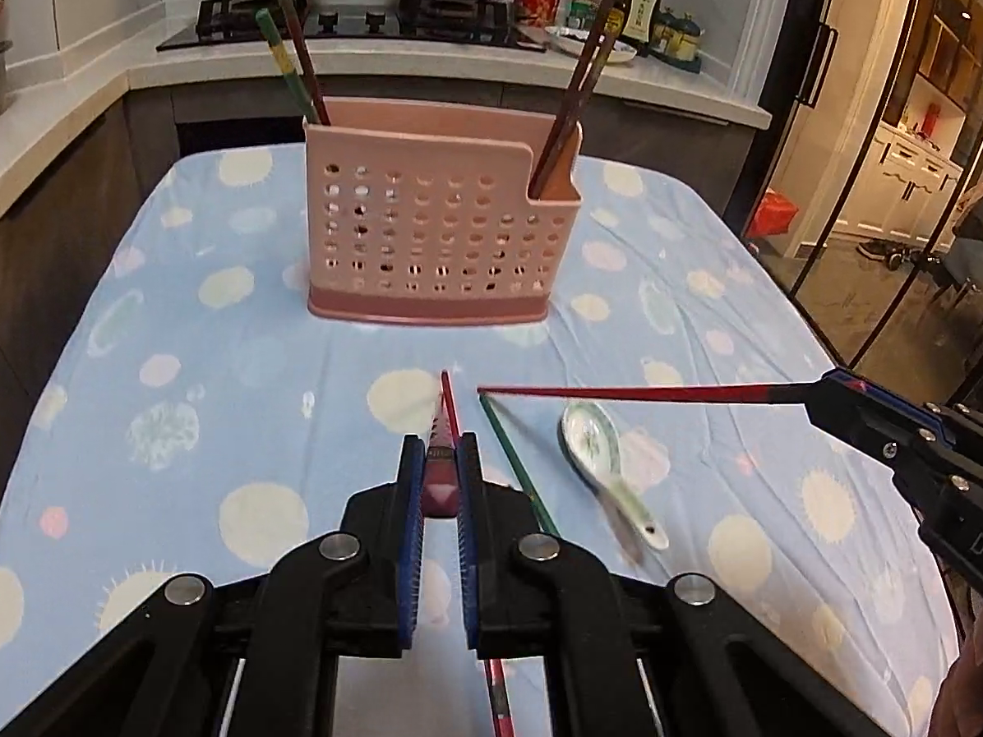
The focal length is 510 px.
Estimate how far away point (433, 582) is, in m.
0.234
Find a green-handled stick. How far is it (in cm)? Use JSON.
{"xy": [262, 16], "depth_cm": 21.5}
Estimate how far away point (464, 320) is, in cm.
37.8
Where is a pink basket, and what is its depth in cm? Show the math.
Position in the image: (426, 223)
Opposite edges: (307, 208), (574, 218)
Apparent span = √((574 - 307)² + (218 - 208)²) = 267 px
Actual span ≈ 17.9 cm
Depth = focal length · actual span / apparent span = 510 · 17.9 / 267 = 34.2 cm
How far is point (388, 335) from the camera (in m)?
0.363
